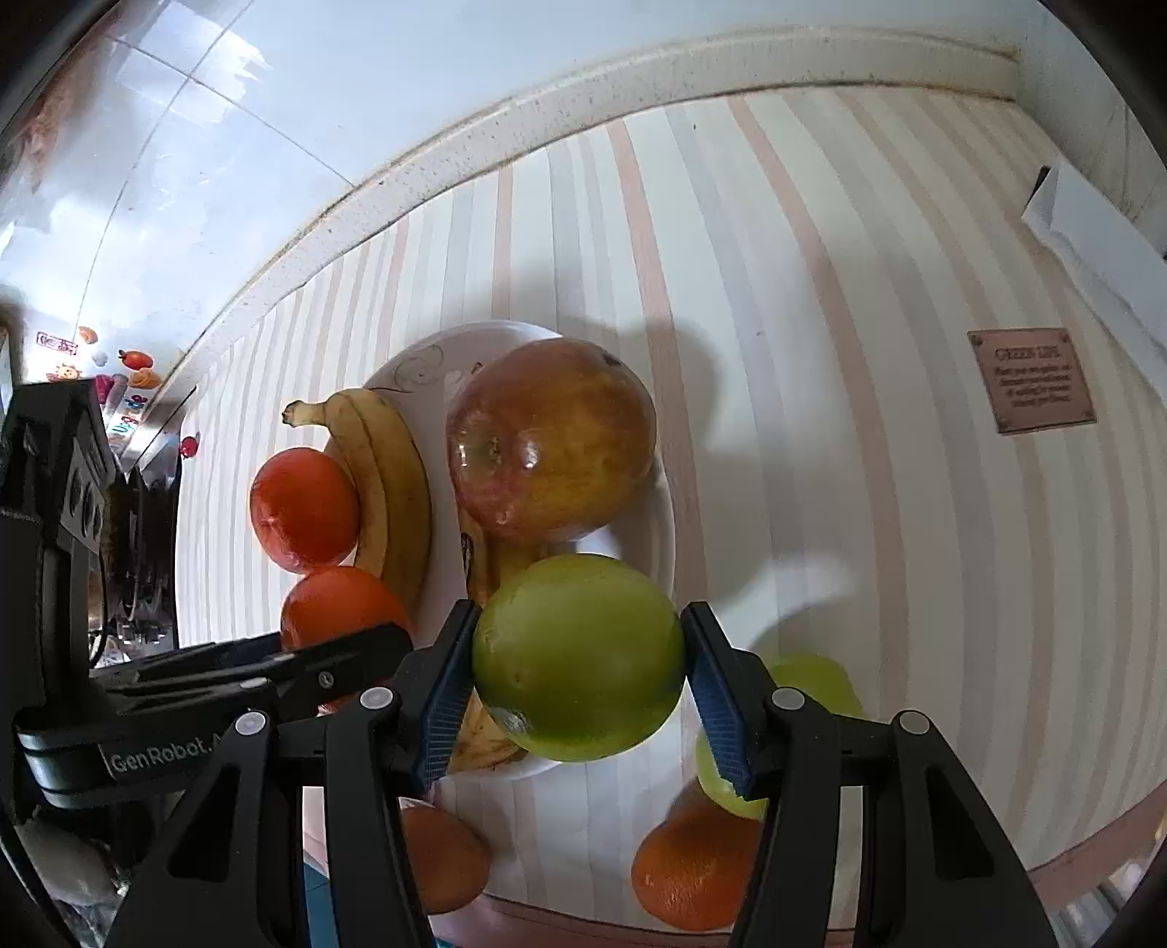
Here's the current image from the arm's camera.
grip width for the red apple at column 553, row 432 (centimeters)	6.2
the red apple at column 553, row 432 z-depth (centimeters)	11.5
